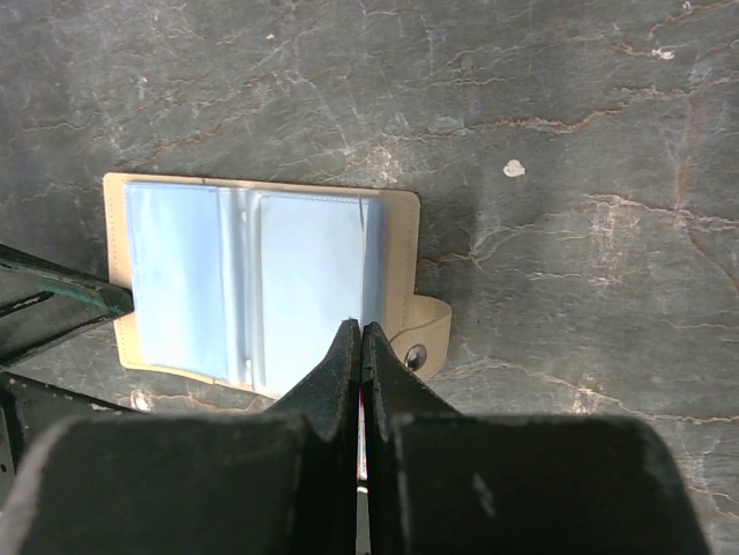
Tell me the distance between the camera and the surface at x=164, y=339.
~23.1 cm
what is distance of the surface at x=88, y=98 to the camera
~22.6 cm
Give me the depth of the surface at x=251, y=118.
~19.7 cm
I'm trying to tell which is farther from the camera, the surface at x=91, y=174 or the surface at x=143, y=20.
The surface at x=91, y=174
